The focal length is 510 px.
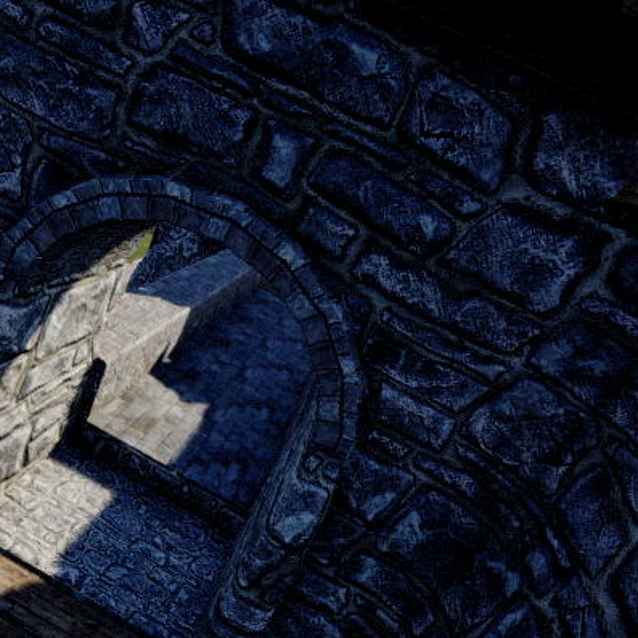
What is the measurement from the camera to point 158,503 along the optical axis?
22.0 feet

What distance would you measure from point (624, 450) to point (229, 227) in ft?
9.72

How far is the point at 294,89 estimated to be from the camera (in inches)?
140

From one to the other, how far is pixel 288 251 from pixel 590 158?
6.28 ft

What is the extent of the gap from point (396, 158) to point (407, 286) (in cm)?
85

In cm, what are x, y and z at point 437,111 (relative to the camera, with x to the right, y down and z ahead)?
(71, -128, 351)

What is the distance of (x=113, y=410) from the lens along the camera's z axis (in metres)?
7.31

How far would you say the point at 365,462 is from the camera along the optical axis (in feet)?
13.7

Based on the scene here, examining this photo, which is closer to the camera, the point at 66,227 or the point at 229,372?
the point at 66,227

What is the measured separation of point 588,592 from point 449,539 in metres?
1.31

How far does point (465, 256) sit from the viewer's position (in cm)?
371

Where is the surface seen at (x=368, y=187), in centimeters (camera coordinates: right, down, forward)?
(31, -87, 366)

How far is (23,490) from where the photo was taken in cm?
574

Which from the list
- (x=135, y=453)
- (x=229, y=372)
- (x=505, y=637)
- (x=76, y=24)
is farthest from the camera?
(x=229, y=372)

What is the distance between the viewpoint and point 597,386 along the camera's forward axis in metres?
3.74

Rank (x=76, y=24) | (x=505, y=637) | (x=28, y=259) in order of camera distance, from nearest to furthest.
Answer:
(x=505, y=637) → (x=76, y=24) → (x=28, y=259)

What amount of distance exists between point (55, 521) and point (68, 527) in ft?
0.57

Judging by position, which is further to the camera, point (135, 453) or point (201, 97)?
point (135, 453)

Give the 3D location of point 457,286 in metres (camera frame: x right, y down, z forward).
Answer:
(0.92, -0.20, 3.76)

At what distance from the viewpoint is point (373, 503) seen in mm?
4267

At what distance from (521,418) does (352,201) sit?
1988 millimetres

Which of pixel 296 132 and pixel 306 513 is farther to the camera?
pixel 306 513

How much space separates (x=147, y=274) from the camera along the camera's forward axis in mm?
15703
